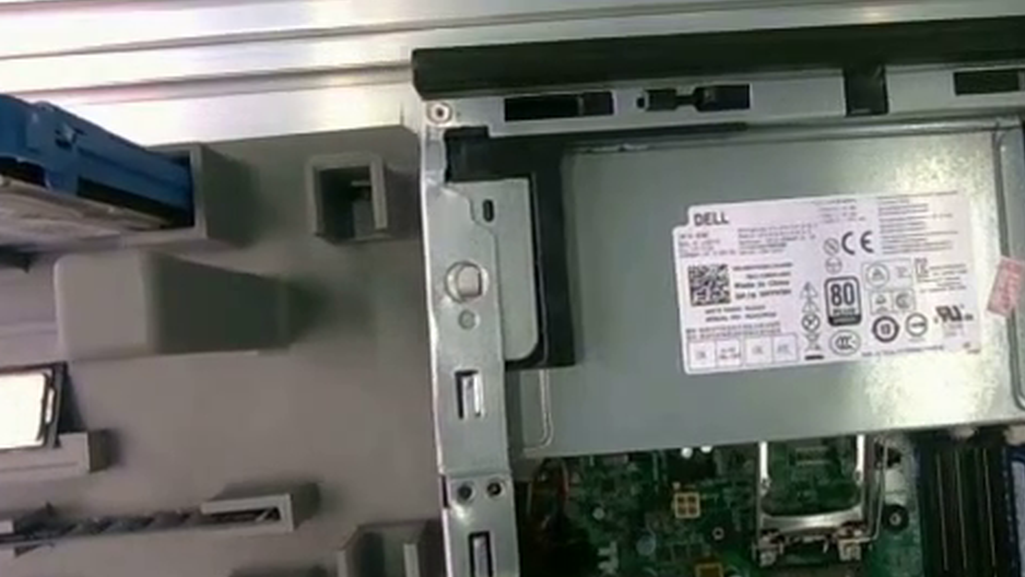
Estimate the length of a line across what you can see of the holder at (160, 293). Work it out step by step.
Physical size ≈ 2.7 cm
Edge pixels: (168, 256), (175, 354)
Size in pixels = sqrt((175 - 168)^2 + (354 - 256)^2) = 98 px
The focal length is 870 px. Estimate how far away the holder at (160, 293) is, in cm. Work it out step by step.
Distance = focal length * physical size / size in pixels = 870 * 2.7 / 98 = 24.0 cm
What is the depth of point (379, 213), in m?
0.335
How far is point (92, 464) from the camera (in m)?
0.355
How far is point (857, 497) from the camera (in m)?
0.359
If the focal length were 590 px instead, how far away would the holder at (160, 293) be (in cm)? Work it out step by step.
Distance = focal length * physical size / size in pixels = 590 * 2.7 / 98 = 16.3 cm
